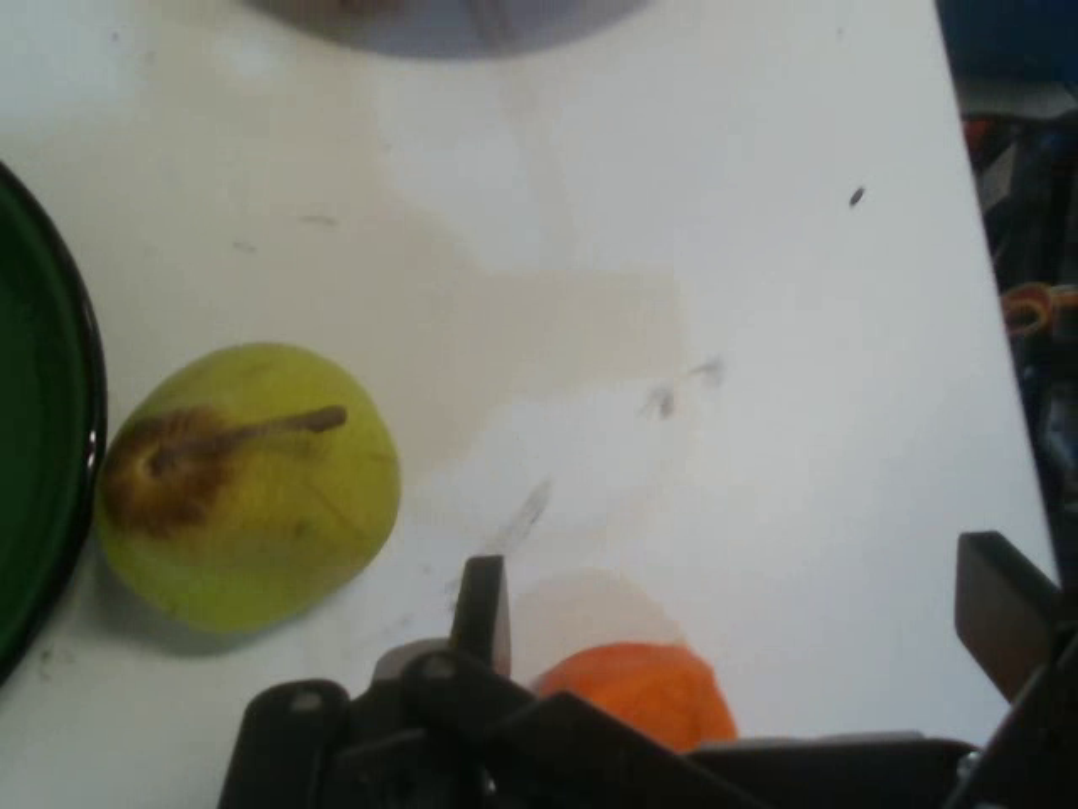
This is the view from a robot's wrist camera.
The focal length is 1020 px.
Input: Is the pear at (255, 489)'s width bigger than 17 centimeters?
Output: No.
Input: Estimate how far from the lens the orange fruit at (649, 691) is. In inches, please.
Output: 10.5
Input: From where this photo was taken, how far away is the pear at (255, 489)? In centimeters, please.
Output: 23.6
